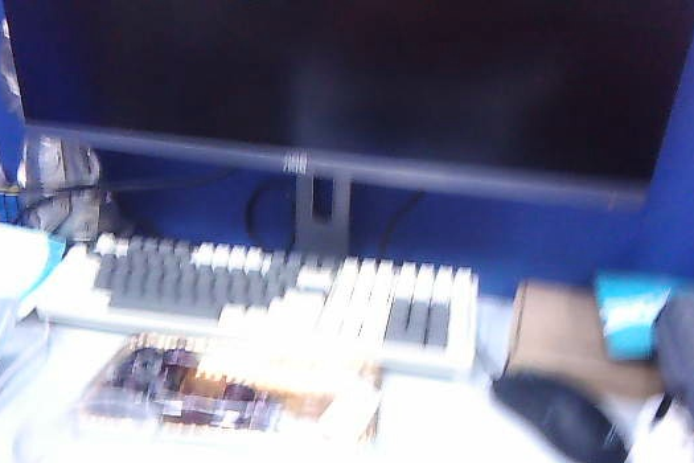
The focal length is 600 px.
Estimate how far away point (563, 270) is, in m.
0.67
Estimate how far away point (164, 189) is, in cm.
77.6
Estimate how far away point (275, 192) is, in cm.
74.1
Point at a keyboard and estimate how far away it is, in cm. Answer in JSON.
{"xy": [405, 316], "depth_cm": 59.3}
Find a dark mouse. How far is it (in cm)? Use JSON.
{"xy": [566, 416], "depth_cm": 46.9}
